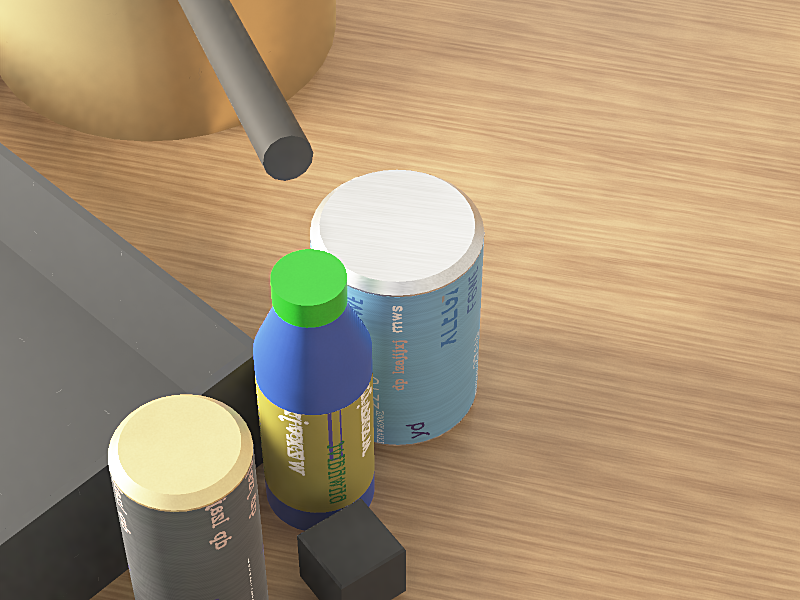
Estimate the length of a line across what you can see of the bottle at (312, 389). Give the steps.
True size ~ 4.7 cm
Edges: (257, 392), (372, 387)
Apparent size = sqrt((372 - 257)**2 + (392 - 387)**2) = 115 px
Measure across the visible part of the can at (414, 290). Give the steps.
True size ~ 12.4 cm
Edges: (376, 172), (458, 423)
Apparent size = sqrt((458 - 376)**2 + (423 - 172)**2) = 264 px
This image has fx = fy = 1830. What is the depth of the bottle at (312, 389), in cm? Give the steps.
Depth = focal length * true size / apparent size = 1830 * 4.7 / 115 = 74.8 cm
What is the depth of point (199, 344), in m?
0.809
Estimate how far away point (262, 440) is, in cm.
77.9
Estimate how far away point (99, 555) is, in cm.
76.6
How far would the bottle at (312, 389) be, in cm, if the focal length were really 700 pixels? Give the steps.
Depth = focal length * true size / apparent size = 700 * 4.7 / 115 = 28.6 cm
